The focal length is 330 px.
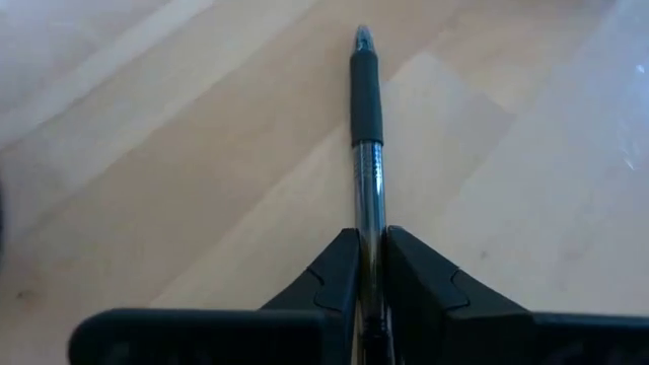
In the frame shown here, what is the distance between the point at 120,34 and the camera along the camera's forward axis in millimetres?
124

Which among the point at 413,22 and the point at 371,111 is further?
the point at 413,22

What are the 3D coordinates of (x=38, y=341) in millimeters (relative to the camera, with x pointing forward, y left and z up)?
(93, 82, -44)

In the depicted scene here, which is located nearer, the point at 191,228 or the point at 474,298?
the point at 474,298

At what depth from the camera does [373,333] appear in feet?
0.294

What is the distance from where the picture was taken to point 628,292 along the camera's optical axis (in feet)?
0.339

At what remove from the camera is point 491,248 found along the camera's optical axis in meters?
0.106

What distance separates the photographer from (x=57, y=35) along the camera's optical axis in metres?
0.123

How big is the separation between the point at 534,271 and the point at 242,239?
3.68 inches

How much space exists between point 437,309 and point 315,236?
5.1 cm

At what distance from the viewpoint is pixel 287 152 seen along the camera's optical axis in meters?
0.112

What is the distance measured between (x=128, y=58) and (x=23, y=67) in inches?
1.43

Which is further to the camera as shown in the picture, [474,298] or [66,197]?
[66,197]

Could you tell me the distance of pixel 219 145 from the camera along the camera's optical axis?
113 millimetres

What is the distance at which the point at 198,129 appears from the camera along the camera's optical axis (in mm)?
114

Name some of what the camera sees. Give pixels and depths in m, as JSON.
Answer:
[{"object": "black pen", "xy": [367, 152], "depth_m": 0.103}]

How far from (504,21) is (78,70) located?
0.166 metres

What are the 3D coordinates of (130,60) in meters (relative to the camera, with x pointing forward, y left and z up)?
(0.121, 0.073, 0.047)
